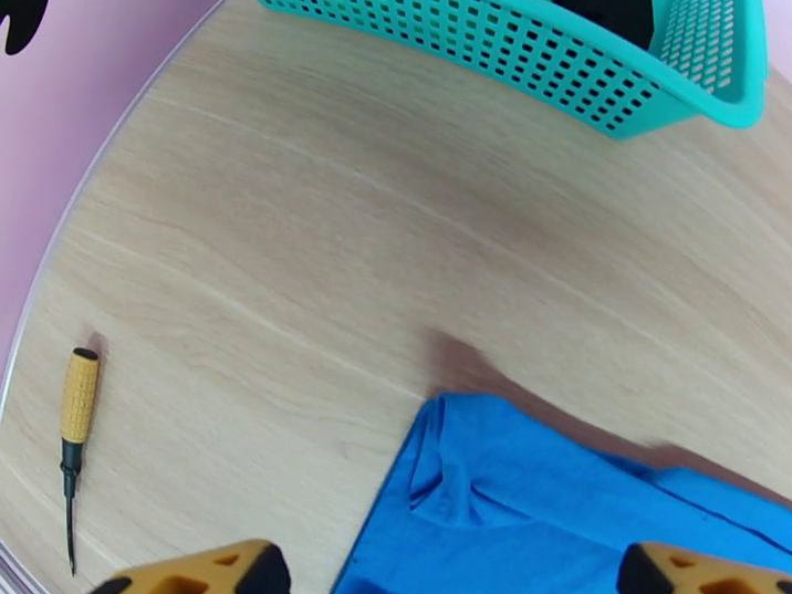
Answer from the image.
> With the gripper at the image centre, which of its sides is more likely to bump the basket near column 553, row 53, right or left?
right
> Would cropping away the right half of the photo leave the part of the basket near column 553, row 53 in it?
no
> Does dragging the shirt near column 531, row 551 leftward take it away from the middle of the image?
no
